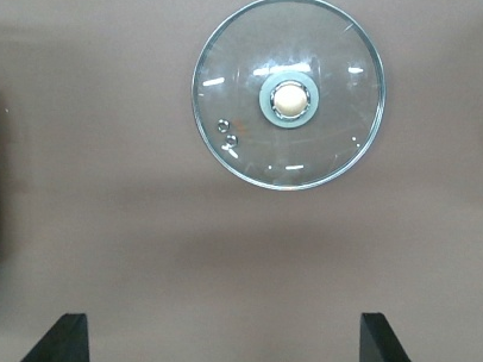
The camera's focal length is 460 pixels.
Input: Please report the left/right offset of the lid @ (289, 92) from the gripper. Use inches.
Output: Best guess: 2 in right.
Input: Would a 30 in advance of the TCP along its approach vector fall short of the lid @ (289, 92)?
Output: No.
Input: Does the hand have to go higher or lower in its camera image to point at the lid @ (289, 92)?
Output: Up, in its own frame.
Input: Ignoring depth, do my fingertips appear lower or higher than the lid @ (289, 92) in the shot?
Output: In the shot, the fingertips appear lower than the lid @ (289, 92).
